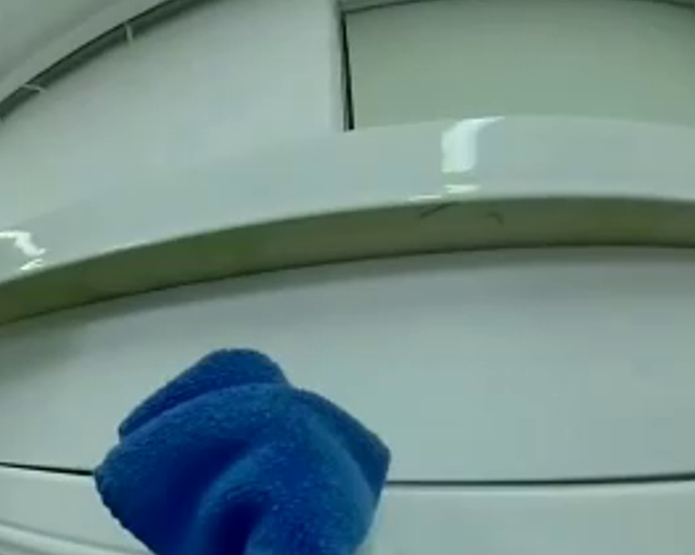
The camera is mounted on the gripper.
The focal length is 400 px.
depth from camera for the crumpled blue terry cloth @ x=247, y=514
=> The camera is 7.8 cm from the crumpled blue terry cloth @ x=247, y=514.
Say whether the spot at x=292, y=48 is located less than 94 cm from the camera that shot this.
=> No
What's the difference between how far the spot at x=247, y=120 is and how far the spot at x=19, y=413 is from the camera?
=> By about 101.2 cm.
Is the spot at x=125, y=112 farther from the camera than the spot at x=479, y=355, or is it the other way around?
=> The spot at x=125, y=112, I'd say.
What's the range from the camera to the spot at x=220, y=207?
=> 17.0 cm.
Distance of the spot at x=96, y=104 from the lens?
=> 160.4 cm or so.
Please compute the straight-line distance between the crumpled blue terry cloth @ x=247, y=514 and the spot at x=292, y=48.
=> roughly 156.7 cm
